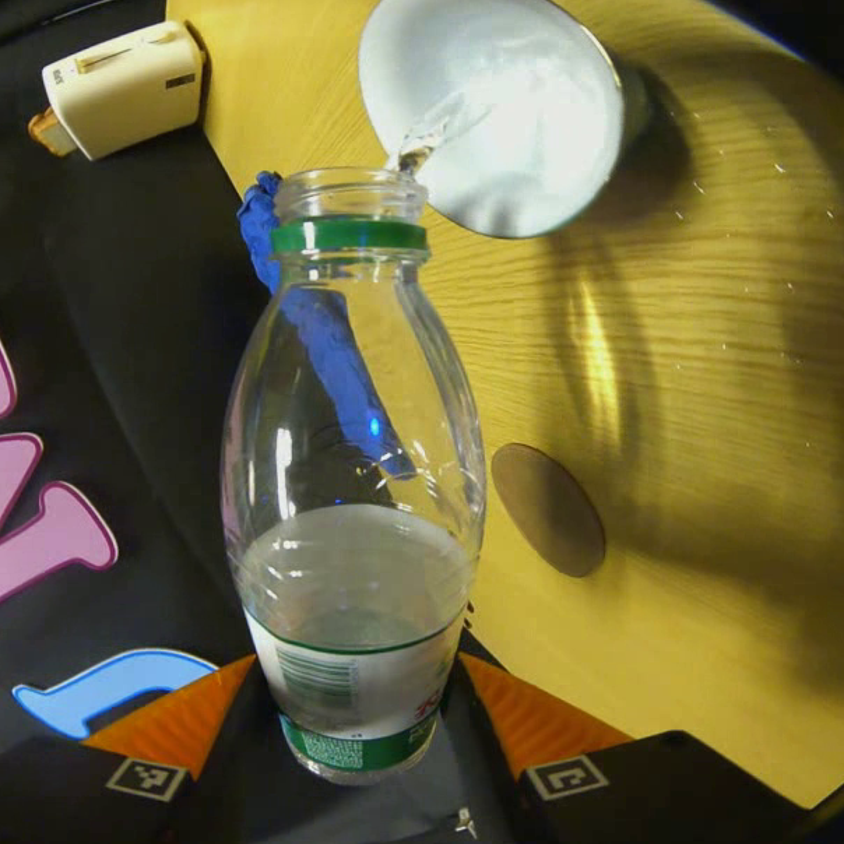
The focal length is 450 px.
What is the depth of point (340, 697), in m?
0.09
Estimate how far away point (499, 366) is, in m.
0.22
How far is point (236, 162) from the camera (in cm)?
39.0
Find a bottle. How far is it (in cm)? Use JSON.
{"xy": [354, 482], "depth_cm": 7.7}
